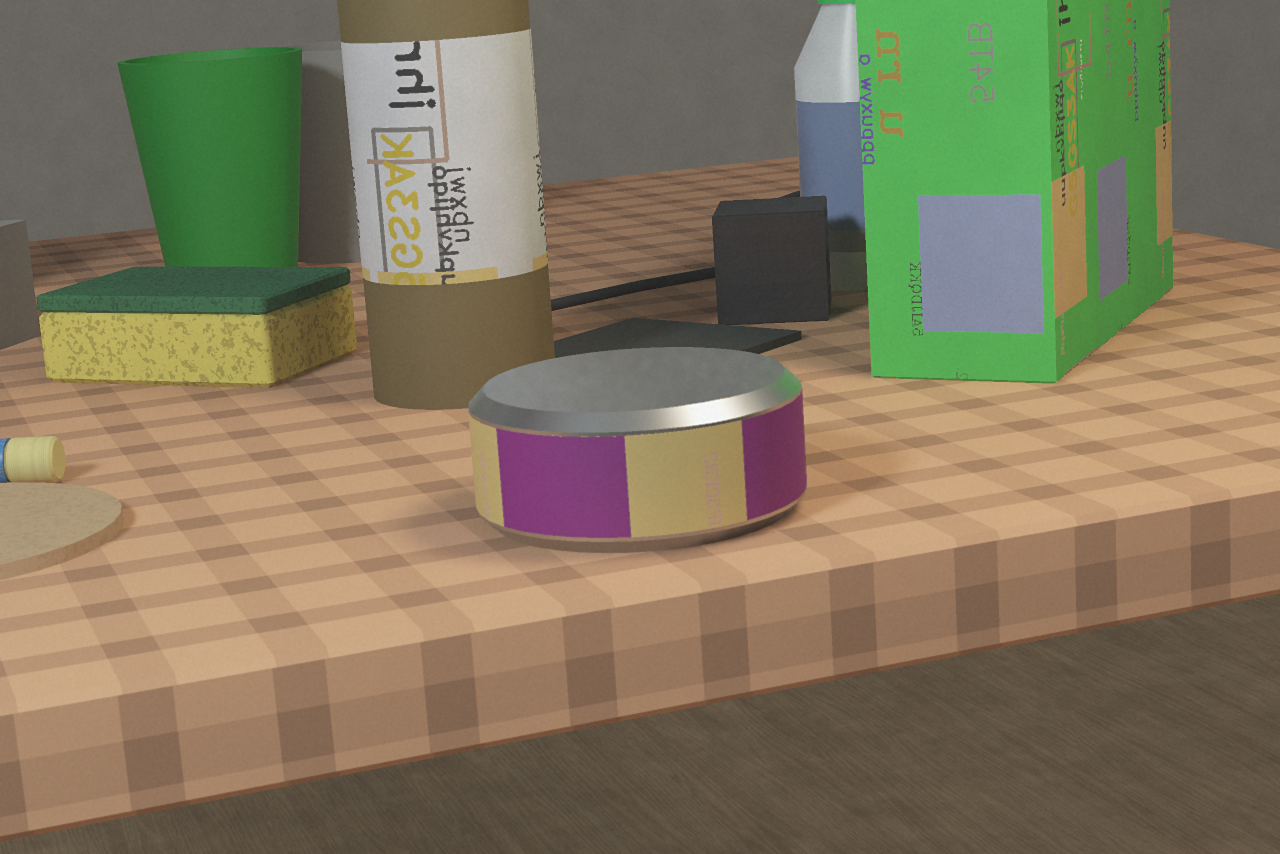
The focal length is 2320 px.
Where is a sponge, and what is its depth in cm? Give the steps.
Pixel: (198, 326)
Opposite edges: (40, 326), (354, 327)
Apparent size = √((354 - 40)² + (327 - 326)²) = 314 px
Physical size ≈ 10.9 cm
Distance = focal length · physical size / apparent size = 2320 · 10.9 / 314 = 80.5 cm
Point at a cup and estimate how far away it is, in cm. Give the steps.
Pixel: (220, 153)
Opposite edges: (139, 157), (299, 157)
Apparent size = 299 - 139 = 160 px
Physical size ≈ 6.6 cm
Distance = focal length · physical size / apparent size = 2320 · 6.6 / 160 = 95.7 cm
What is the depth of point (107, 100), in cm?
419.1
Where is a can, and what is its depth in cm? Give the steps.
Pixel: (638, 449)
Opposite edges: (472, 461), (804, 439)
Apparent size = √((804 - 472)² + (461 - 439)²) = 333 px
Physical size ≈ 8.3 cm
Distance = focal length · physical size / apparent size = 2320 · 8.3 / 333 = 57.8 cm
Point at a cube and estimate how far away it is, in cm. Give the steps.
Pixel: (772, 260)
Opposite edges: (768, 198), (774, 322)
Apparent size = √((774 - 768)² + (322 - 198)²) = 124 px
Physical size ≈ 4.6 cm
Distance = focal length · physical size / apparent size = 2320 · 4.6 / 124 = 86.1 cm
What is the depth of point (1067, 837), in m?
2.175
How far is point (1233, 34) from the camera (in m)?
4.462
